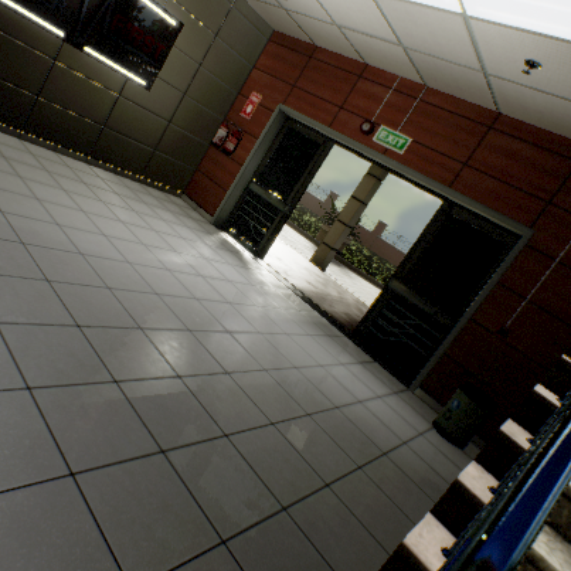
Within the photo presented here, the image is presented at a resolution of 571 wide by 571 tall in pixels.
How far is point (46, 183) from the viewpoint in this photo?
463 cm

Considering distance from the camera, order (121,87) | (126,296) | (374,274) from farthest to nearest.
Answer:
(374,274), (121,87), (126,296)

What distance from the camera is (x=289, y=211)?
7092mm

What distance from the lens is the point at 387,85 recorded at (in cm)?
618

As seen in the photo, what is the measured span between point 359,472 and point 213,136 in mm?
6209

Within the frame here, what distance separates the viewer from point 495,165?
5.40 meters

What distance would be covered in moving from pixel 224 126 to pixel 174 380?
18.5ft

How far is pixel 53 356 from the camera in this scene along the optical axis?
2.37 metres

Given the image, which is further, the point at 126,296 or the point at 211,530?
the point at 126,296

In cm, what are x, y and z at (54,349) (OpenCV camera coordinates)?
(-128, 34, 243)

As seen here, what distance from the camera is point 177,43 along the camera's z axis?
246 inches

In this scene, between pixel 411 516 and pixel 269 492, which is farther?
pixel 411 516

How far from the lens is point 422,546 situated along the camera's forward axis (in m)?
1.56

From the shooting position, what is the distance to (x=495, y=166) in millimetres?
5404

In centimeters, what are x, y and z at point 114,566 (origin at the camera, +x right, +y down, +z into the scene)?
(-61, 98, 165)

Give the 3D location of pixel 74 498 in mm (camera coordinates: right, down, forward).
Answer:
(-825, 813, 1767)

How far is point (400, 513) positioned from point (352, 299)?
5693 millimetres

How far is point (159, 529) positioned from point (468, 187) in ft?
16.5

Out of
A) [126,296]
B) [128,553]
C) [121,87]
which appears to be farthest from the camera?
[121,87]

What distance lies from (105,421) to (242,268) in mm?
4111

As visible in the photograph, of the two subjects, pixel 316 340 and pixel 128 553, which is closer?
pixel 128 553

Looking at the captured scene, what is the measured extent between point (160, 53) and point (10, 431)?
19.2ft

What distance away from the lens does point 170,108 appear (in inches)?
268
